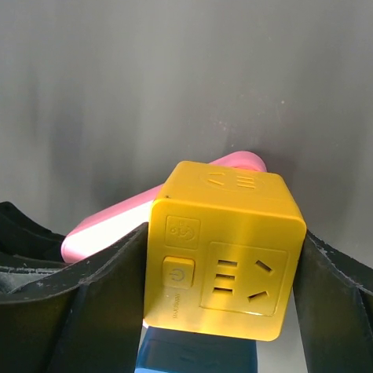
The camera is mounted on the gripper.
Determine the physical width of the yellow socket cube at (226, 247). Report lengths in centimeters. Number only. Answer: 5.7
